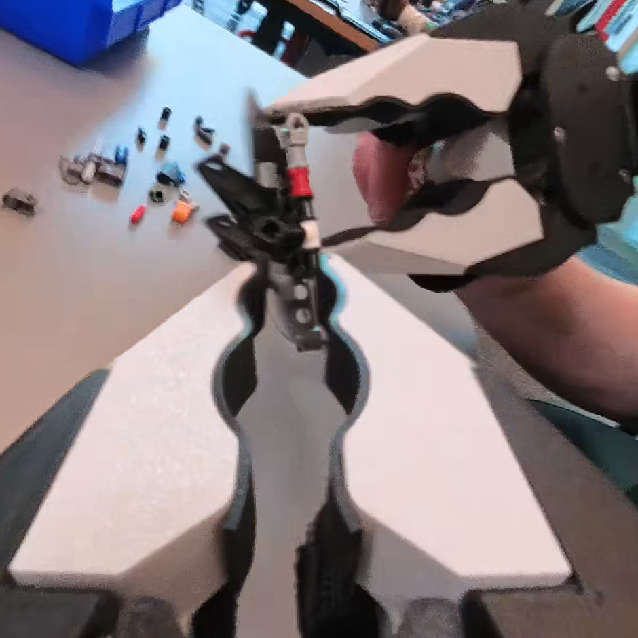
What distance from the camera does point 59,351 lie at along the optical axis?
22.2 cm

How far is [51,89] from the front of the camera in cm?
36.7

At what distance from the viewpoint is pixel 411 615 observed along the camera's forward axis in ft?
0.196

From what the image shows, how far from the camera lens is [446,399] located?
89 mm

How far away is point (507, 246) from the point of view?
0.204m

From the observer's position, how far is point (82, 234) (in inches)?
10.99

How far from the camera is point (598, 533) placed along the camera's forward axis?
6.9 cm

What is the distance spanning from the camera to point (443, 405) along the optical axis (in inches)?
3.46

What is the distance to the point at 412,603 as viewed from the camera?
2.67 inches
